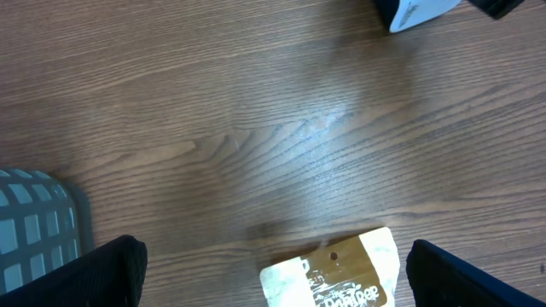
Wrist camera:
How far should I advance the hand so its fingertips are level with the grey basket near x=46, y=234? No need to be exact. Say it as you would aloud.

Eleven centimetres

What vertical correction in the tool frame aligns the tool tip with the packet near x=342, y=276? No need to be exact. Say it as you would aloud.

Fifteen centimetres down

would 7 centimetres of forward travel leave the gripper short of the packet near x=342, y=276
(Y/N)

Y

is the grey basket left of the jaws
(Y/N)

Y

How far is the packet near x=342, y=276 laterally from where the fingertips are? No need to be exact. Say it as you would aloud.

Seven centimetres to the right

